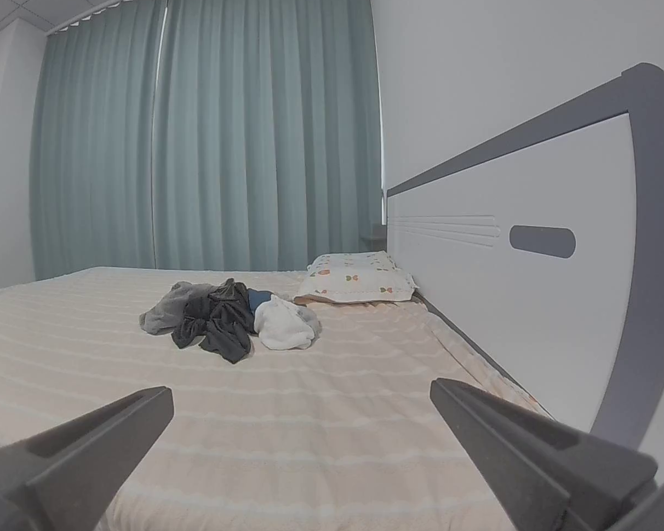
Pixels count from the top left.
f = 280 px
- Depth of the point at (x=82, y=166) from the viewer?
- About 1801 mm.
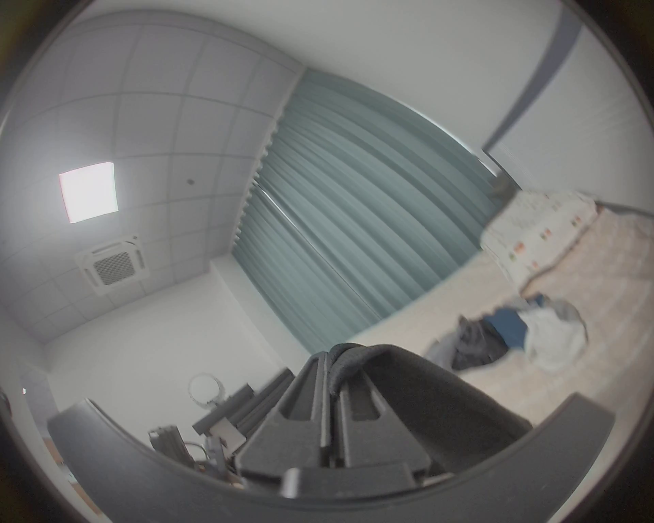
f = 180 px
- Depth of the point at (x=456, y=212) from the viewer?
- About 1194 mm.
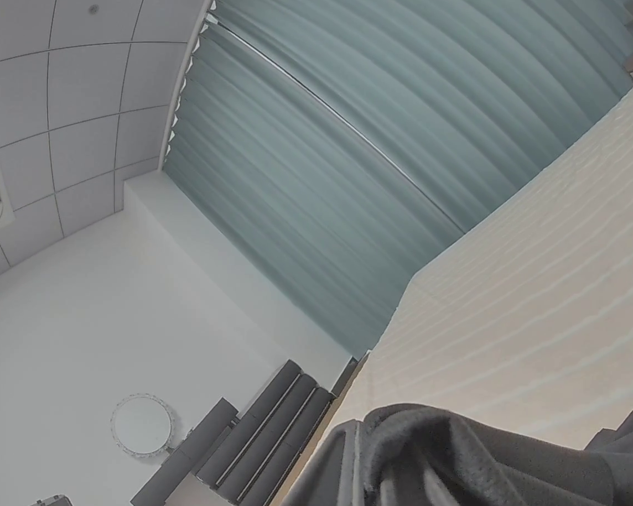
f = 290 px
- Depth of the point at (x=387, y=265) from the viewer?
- About 2051 mm.
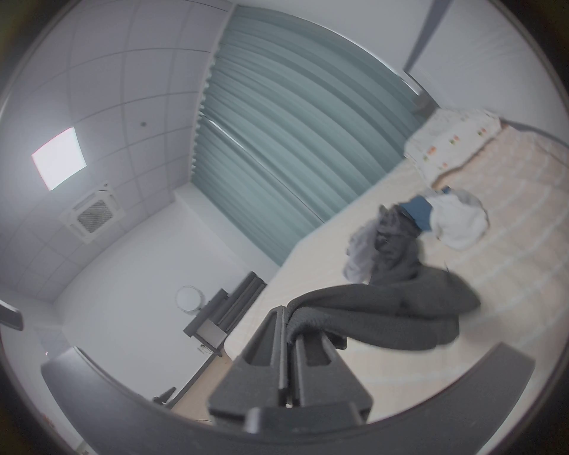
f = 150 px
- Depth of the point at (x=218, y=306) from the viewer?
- About 2356 mm.
